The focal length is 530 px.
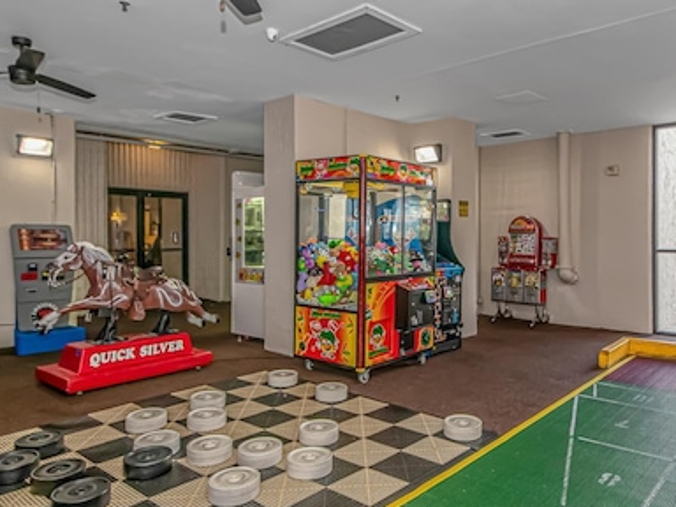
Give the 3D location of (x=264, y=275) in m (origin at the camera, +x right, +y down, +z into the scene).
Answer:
(-0.82, 0.26, 6.45)

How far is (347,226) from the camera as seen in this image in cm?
558

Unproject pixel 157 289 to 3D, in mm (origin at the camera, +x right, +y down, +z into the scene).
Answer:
(-1777, 360, 5678)

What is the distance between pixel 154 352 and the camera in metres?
5.58

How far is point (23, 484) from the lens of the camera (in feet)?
10.8

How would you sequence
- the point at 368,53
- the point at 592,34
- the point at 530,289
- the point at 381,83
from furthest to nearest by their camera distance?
the point at 530,289
the point at 381,83
the point at 368,53
the point at 592,34

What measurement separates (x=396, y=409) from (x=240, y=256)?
12.9ft

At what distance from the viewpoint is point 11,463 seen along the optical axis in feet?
11.1

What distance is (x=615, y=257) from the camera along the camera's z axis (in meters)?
7.39

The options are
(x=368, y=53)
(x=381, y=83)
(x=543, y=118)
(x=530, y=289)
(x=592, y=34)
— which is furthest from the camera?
(x=530, y=289)

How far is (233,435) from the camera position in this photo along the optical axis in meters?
3.90

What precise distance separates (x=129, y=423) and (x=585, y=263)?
21.4 feet

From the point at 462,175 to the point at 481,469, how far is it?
4.68 meters

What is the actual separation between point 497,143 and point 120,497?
7539 mm

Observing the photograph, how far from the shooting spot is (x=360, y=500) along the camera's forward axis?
9.54ft

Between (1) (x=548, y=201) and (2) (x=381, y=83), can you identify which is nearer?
(2) (x=381, y=83)

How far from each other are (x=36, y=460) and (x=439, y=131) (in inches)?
221

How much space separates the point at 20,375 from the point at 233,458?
3.36 m

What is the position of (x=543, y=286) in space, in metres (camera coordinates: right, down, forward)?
(3.28, 0.52, 8.08)

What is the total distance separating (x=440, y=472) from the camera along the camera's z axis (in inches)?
125

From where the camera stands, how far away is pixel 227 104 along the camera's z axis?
670cm

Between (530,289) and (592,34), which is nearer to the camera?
(592,34)
